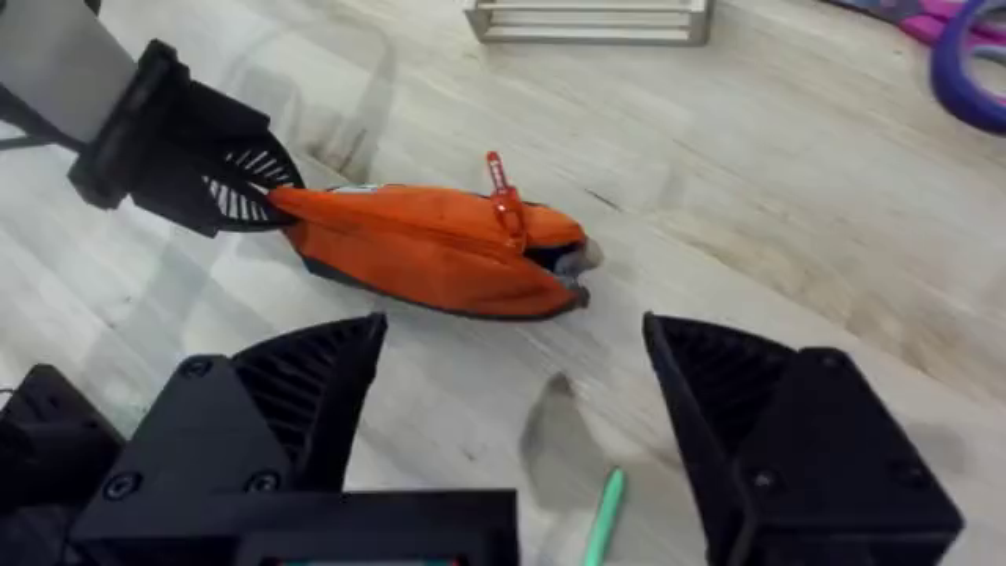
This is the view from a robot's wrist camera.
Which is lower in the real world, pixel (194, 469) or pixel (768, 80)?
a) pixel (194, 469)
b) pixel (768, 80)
b
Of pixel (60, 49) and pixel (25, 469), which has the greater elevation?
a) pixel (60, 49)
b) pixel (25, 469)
a
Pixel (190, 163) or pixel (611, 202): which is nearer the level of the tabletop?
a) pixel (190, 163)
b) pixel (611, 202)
b
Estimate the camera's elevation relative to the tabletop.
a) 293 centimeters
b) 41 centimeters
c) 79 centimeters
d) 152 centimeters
b
